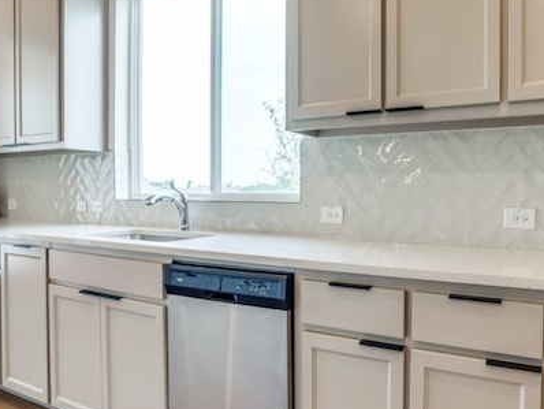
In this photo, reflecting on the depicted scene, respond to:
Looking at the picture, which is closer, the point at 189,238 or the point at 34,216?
the point at 189,238

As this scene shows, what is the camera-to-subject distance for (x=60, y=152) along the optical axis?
3.39m

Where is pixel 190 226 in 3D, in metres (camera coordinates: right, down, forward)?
(-0.47, 0.13, 2.78)

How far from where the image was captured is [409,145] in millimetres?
1971

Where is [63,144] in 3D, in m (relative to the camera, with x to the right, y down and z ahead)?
(-1.26, -0.38, 2.96)

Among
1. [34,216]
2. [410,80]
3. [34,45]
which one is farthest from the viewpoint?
[34,216]

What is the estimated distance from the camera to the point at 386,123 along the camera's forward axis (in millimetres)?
1749

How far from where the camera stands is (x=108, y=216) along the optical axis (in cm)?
319

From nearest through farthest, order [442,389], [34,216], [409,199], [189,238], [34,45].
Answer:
1. [442,389]
2. [409,199]
3. [189,238]
4. [34,45]
5. [34,216]

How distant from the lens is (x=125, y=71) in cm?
313

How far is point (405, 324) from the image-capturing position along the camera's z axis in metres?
1.40

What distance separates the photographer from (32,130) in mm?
3138

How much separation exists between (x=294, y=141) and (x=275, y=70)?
418mm

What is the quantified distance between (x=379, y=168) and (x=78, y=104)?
2.00 m

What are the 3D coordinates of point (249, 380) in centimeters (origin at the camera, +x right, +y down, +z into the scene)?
(-7, 65, 174)

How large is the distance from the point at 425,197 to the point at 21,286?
2164mm

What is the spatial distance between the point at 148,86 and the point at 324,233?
66.1 inches

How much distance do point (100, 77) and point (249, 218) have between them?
4.82 ft

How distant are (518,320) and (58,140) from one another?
9.05 feet

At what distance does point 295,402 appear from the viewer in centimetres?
165

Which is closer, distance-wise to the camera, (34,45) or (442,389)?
(442,389)

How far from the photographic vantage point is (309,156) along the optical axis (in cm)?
228

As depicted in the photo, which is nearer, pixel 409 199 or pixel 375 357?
pixel 375 357
